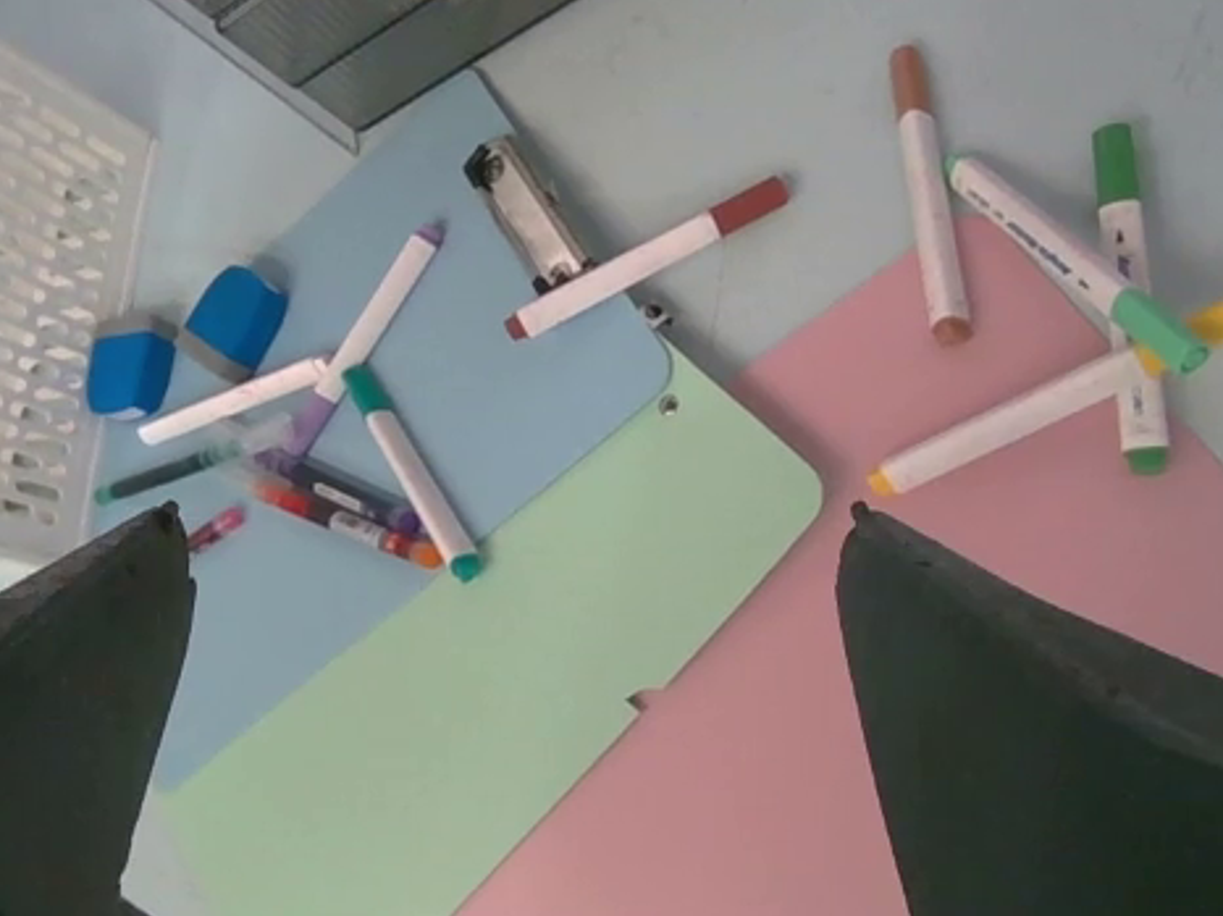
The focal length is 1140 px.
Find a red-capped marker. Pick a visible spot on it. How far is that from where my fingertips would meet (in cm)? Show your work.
Where the fingertips would meet: at (511, 530), depth ≈ 14.9 cm
Red-capped marker: at (757, 203), depth ≈ 44.3 cm
Ahead = object depth - fingertip depth = 44.3 - 14.9 = 29.4 cm
Right of the fingertips ≈ 9.3 cm
Down from the fingertips ≈ -9.5 cm
Distance = sqrt(ahead^2 + right^2 + down^2) = sqrt(29.4^2 + 9.3^2 + (-9.5)^2) = 32.3 cm
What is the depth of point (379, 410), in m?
0.501
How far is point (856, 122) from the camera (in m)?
0.444
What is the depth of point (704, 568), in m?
0.409
